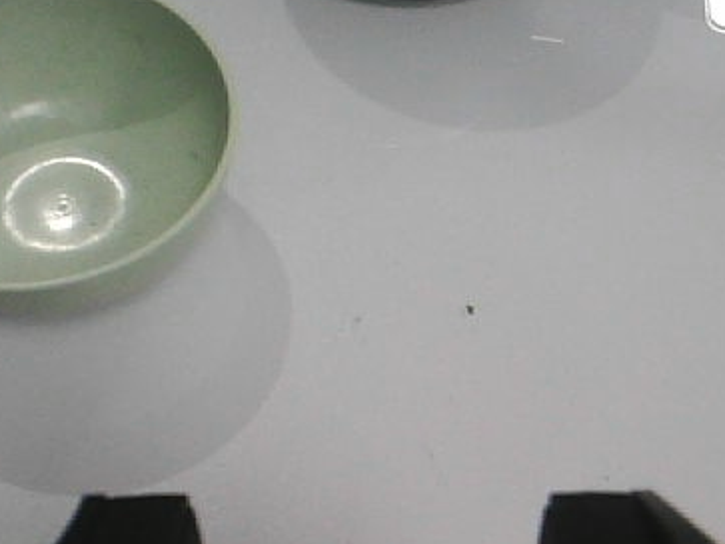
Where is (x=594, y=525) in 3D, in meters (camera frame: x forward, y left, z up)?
(0.103, -0.024, -0.026)

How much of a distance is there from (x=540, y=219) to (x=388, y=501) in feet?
0.44

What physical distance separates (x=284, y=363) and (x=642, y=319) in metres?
0.14

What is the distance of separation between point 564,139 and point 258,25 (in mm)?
144

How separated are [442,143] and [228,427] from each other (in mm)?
153

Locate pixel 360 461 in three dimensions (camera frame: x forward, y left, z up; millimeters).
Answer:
(338, 1, -65)

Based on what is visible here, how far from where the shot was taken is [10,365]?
0.35m

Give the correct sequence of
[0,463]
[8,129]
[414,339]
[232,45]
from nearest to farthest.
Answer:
[0,463] → [414,339] → [8,129] → [232,45]

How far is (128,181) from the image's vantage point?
1.286 ft

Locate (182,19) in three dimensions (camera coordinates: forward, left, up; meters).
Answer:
(0.362, 0.066, 0.092)

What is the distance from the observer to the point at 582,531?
10.2 cm

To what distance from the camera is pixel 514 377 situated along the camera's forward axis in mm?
360

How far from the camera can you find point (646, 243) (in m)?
0.40

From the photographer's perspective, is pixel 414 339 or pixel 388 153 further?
pixel 388 153

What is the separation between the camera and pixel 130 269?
31.5 centimetres

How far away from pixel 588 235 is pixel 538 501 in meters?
0.12

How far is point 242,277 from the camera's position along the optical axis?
374mm

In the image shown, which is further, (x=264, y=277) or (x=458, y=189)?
(x=458, y=189)

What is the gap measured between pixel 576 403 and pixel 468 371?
0.132 ft

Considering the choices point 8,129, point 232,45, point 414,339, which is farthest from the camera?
point 232,45

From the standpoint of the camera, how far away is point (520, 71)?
1.442 feet

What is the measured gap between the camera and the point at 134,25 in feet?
1.23

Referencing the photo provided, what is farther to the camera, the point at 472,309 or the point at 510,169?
the point at 510,169
